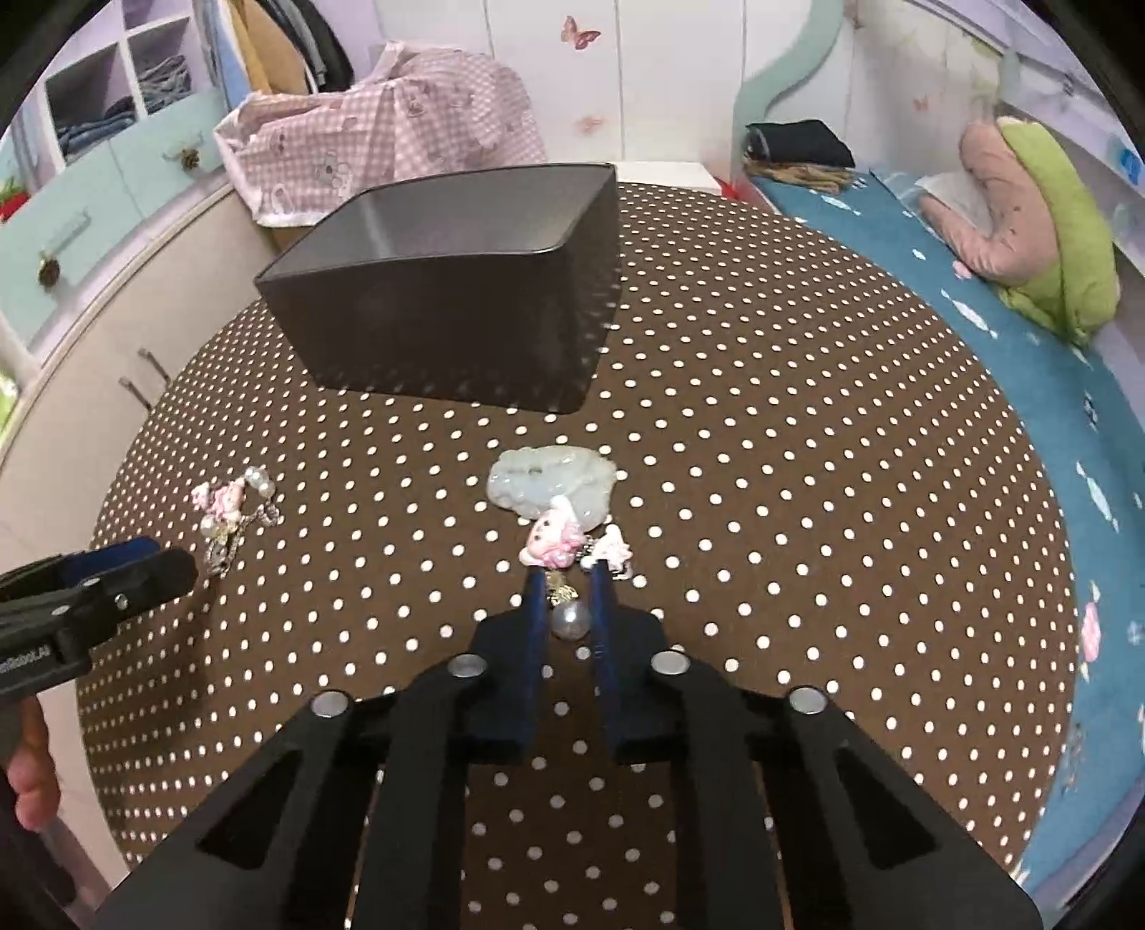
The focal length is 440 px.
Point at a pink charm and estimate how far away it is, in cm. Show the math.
Pixel: (554, 541)
Opposite edges: (534, 524), (577, 550)
Apparent span = sqrt((577 - 534)^2 + (550 - 524)^2) = 50 px
Physical span: about 1.6 cm
Distance = focal length * physical span / apparent span = 440 * 1.6 / 50 = 14.1 cm
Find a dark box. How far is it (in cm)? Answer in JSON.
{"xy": [474, 285], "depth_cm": 12.9}
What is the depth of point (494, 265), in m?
0.120
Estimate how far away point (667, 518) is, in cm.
14.2
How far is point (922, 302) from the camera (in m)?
0.199
